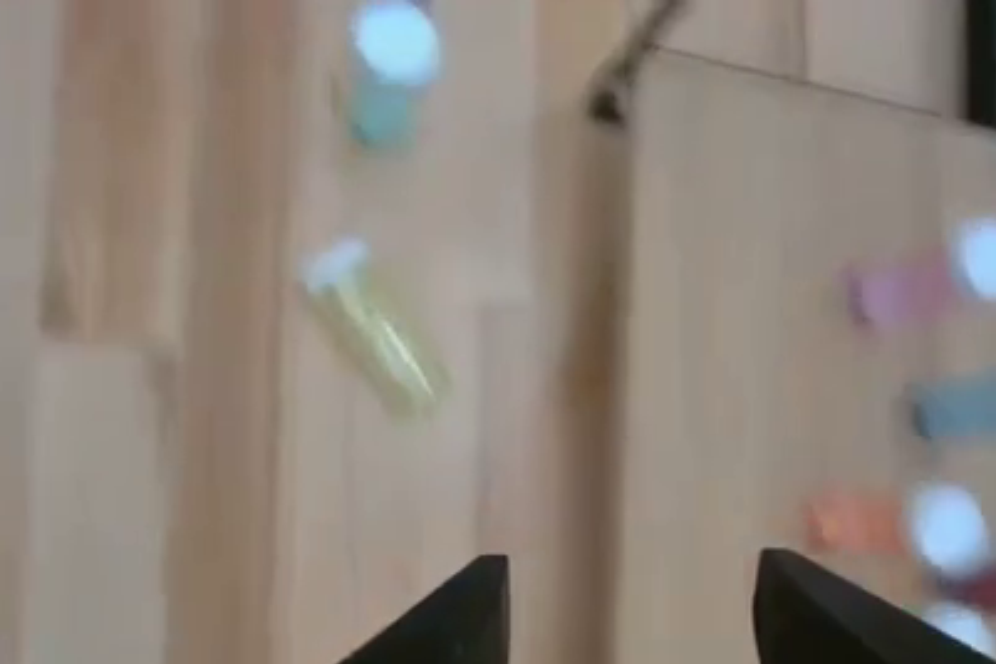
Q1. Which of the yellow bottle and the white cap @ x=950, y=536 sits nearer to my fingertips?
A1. The white cap.

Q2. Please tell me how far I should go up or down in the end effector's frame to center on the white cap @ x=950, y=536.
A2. Down by 6.2 cm.

